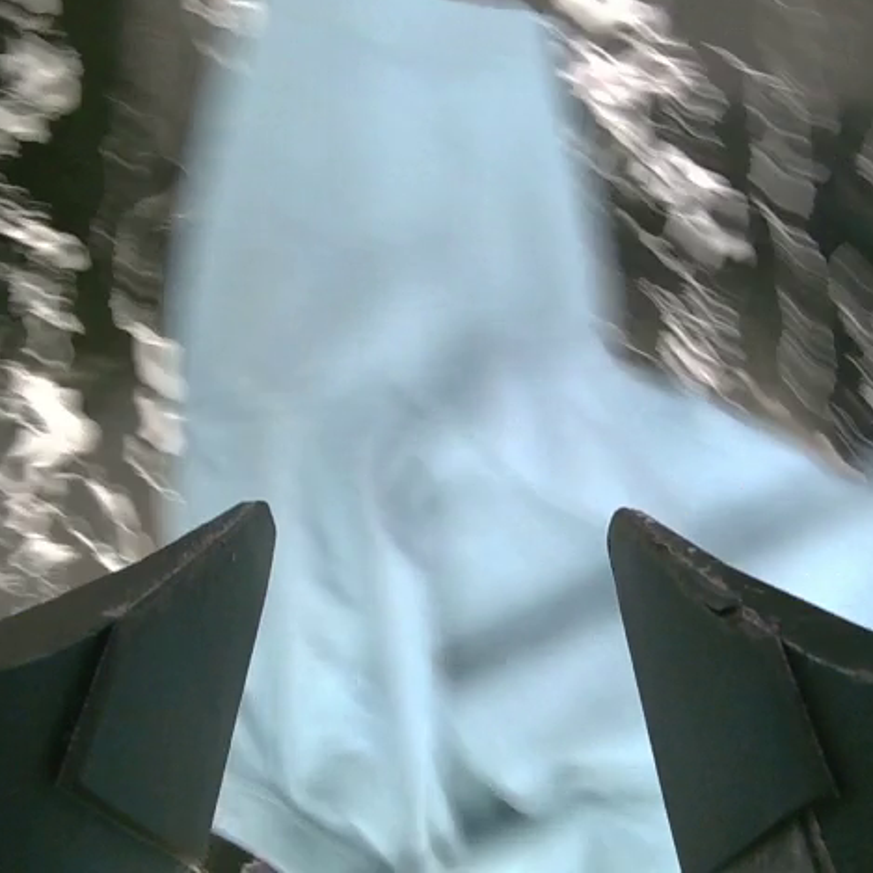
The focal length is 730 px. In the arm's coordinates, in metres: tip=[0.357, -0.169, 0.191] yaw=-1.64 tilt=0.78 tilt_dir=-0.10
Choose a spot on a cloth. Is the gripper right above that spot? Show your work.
Cloth: at (395, 295)
Going straight down, the gripper lands at: (431, 444)
Gap right in the picture ≈ -0.017 m
Gap up in the picture ≈ 0.066 m
Picture right, in the arm's axes = (cos(yaw), sin(yaw)) = (cos(-1.64), sin(-1.64)) = (-0.069, -0.998)
Picture up, in the arm's axes = (-sin(yaw), cos(yaw)) = (0.998, -0.069)
Move = gap right × picture right + gap up × picture up = -0.017 × (-0.069, -0.998) + 0.066 × (0.998, -0.069) = (0.067, 0.012) m
New position = tip + move = (0.357, -0.169) + (0.067, 0.012) = (0.424, -0.157) m
Distance to move = √(0.067² + 0.012²) = 0.068 m
Lined up (within 0.02 m)? 0.068 ≥ 0.02, so no
